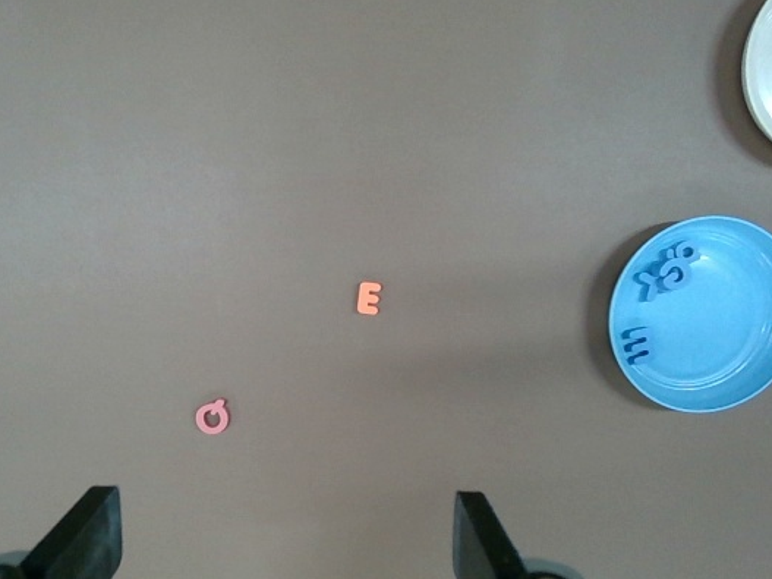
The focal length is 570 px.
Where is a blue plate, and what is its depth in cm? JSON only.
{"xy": [698, 311], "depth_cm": 57.9}
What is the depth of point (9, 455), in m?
0.590
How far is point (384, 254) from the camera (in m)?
0.572
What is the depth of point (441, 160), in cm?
56.2
